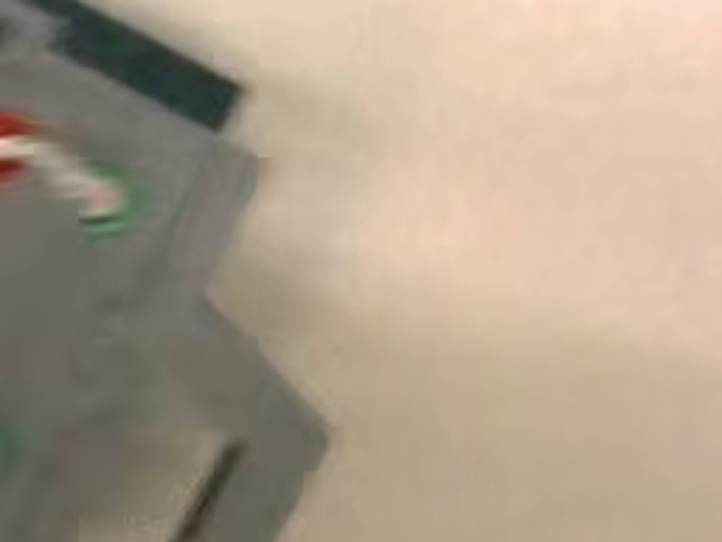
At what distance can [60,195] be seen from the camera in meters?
0.223

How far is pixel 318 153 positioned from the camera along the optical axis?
317mm

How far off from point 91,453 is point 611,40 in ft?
0.573

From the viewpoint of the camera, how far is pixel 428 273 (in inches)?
12.77

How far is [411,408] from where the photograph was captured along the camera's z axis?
0.327 meters

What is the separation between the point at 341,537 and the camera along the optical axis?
12.89 inches

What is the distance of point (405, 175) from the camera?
1.053 feet

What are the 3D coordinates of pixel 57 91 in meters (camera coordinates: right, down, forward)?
(-0.057, -0.034, 0.220)

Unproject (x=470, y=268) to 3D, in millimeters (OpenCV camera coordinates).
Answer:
(27, 0, 326)

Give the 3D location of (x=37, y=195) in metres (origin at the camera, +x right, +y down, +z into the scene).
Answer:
(-0.061, -0.015, 0.222)

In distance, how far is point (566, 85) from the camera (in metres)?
0.325

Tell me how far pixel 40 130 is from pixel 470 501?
16.8 cm

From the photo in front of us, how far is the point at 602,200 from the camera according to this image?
32.9 cm

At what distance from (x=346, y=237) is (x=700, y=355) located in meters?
0.098

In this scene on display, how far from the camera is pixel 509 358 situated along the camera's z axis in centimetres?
33.0

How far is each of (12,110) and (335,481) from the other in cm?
14.9

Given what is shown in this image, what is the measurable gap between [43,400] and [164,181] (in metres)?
0.048

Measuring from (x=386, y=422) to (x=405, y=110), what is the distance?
0.082m
